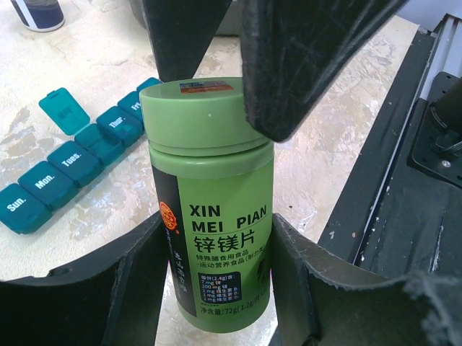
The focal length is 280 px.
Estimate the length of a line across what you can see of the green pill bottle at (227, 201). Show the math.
True size ≈ 4.4 cm
Endpoints: (161, 213), (272, 194)
Size in pixels = √((272 - 161)² + (213 - 194)²) = 113 px
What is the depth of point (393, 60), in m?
0.435
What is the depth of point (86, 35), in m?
0.378
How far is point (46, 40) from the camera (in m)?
0.364
